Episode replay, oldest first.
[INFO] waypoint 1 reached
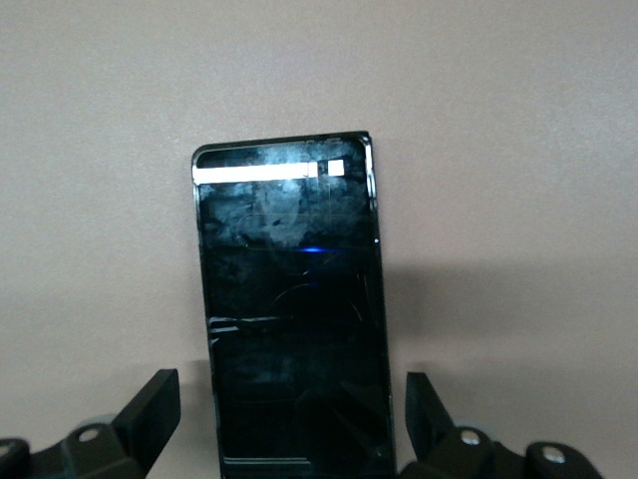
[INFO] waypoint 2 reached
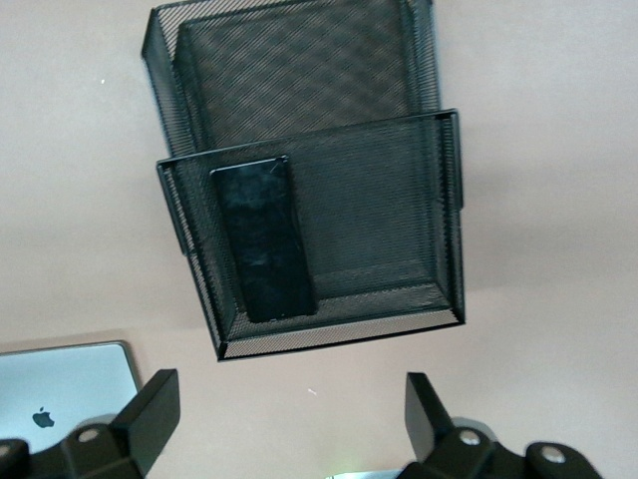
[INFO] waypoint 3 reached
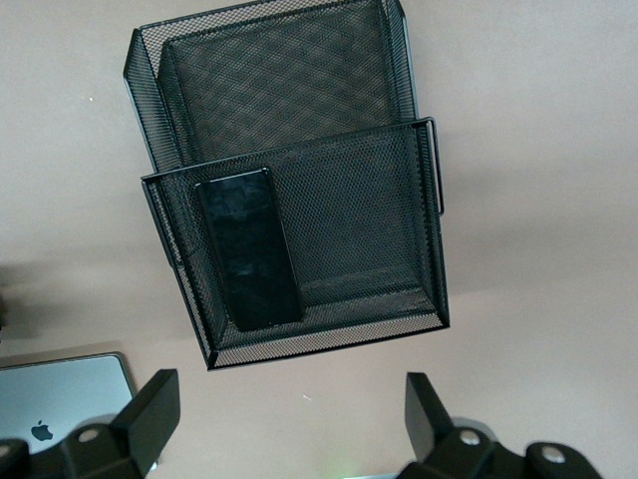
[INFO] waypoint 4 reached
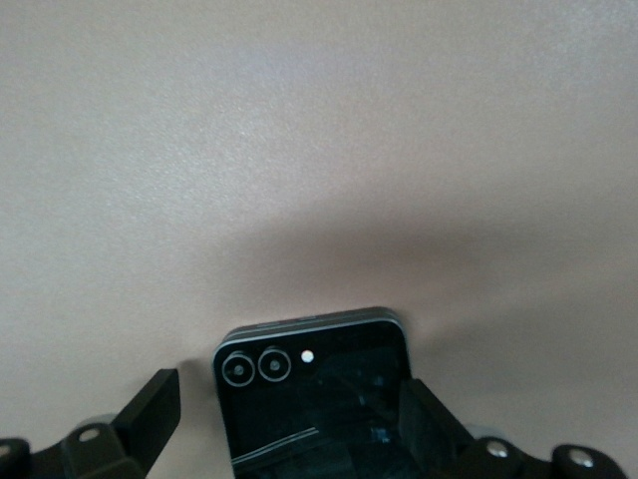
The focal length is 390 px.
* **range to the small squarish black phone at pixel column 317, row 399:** 14.8 centimeters
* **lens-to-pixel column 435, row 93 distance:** 14.4 centimeters
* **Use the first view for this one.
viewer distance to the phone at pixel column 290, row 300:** 15.2 centimeters
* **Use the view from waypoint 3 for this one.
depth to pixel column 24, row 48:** 43.4 centimeters
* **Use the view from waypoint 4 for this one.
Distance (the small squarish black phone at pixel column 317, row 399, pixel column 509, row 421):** 8.0 centimeters
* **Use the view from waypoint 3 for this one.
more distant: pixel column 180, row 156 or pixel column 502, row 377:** pixel column 502, row 377
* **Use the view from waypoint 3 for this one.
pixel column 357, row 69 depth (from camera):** 44.3 centimeters
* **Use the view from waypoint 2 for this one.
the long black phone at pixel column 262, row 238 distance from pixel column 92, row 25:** 31.7 centimeters
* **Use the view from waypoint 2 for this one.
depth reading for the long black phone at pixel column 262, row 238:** 35.4 centimeters
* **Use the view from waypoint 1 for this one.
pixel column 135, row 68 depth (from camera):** 16.1 centimeters
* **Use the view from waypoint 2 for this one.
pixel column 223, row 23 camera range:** 41.8 centimeters
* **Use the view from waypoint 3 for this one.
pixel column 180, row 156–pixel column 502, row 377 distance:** 54.3 centimeters
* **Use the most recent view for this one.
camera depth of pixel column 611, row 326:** 15.1 centimeters
